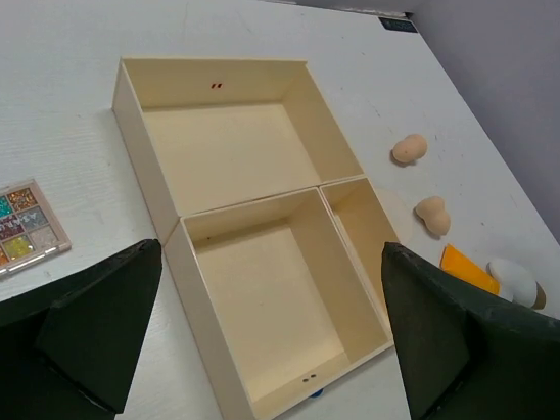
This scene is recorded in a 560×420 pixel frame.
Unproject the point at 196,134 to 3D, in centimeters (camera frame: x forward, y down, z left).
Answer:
(45.5, -8.6, 9.4)

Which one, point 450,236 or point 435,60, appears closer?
point 450,236

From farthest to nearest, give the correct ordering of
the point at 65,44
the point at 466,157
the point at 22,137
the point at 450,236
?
1. the point at 466,157
2. the point at 450,236
3. the point at 65,44
4. the point at 22,137

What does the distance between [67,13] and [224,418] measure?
0.458 meters

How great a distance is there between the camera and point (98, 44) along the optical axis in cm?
45.2

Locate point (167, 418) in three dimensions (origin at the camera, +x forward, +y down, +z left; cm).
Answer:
(32.2, 16.7, 9.0)

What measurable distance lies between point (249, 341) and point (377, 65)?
0.541 metres

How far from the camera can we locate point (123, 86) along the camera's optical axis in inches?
14.84

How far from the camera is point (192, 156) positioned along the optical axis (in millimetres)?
439

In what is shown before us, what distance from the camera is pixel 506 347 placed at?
66 mm

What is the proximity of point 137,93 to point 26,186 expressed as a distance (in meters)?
0.140

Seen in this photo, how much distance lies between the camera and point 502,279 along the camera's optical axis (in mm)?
572

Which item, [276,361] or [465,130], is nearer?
[276,361]

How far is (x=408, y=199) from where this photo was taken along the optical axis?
0.580m

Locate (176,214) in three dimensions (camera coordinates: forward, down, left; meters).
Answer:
(0.329, 0.003, 0.085)

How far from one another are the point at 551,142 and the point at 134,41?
0.736 metres

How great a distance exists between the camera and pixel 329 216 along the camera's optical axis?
40.1 centimetres

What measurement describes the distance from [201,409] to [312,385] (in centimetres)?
9.5

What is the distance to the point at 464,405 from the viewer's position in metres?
0.081

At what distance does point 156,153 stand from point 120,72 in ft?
0.331

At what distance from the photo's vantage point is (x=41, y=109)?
1.270 ft

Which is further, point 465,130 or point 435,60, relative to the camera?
point 435,60

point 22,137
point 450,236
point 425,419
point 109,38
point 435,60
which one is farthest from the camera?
point 435,60
